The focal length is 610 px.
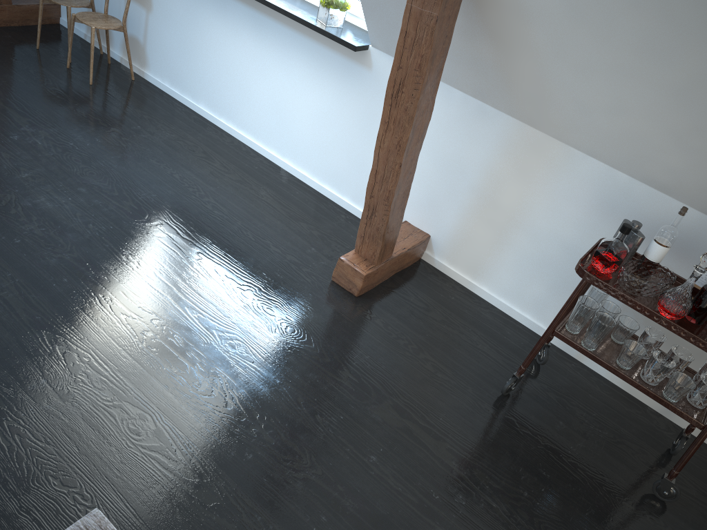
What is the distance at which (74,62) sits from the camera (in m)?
4.37

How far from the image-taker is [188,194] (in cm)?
341

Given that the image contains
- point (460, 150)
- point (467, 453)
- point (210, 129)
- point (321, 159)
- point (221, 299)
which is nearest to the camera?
point (467, 453)

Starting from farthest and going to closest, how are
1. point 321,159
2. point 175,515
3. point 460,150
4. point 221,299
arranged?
1. point 321,159
2. point 460,150
3. point 221,299
4. point 175,515

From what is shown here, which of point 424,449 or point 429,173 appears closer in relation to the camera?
point 424,449

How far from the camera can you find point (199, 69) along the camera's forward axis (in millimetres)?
4089

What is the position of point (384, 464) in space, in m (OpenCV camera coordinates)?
(0.12, 0.75, 2.30)

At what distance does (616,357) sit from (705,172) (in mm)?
802

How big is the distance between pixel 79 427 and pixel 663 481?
7.34 feet

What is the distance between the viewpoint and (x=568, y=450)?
2.60m

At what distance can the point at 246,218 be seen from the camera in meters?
3.36

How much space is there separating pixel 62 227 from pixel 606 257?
95.6 inches

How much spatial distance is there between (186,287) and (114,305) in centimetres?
33

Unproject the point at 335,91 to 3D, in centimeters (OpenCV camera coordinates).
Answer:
(-10, -99, 348)

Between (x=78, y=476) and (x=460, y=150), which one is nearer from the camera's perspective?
(x=78, y=476)

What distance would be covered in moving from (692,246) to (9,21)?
15.7 ft

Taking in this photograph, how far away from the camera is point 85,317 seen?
8.18 ft

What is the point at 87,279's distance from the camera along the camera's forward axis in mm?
2674

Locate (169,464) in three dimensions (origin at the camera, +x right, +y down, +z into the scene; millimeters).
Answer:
(-623, 675, 2074)

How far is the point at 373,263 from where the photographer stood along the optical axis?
120 inches

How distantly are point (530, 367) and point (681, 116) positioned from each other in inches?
52.4

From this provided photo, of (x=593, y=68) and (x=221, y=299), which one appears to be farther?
(x=221, y=299)

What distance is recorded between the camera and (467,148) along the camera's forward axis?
3.10 m
